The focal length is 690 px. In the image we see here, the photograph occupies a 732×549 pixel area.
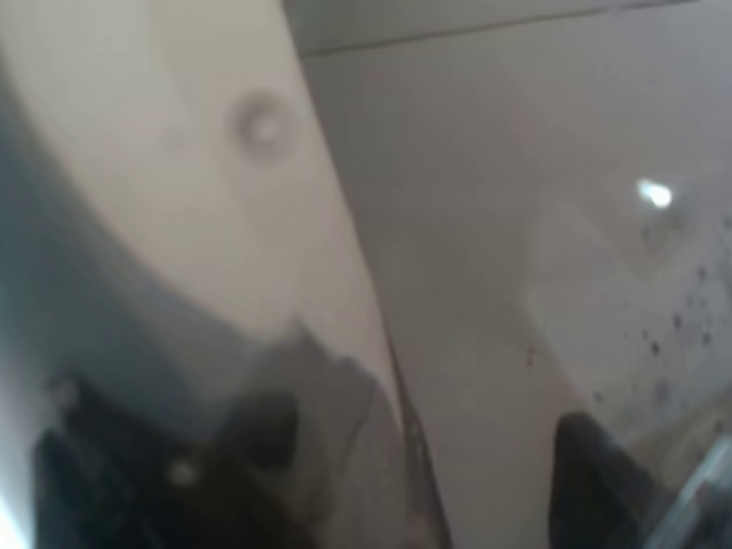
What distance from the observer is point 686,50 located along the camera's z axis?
403 mm

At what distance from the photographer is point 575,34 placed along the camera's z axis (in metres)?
0.411
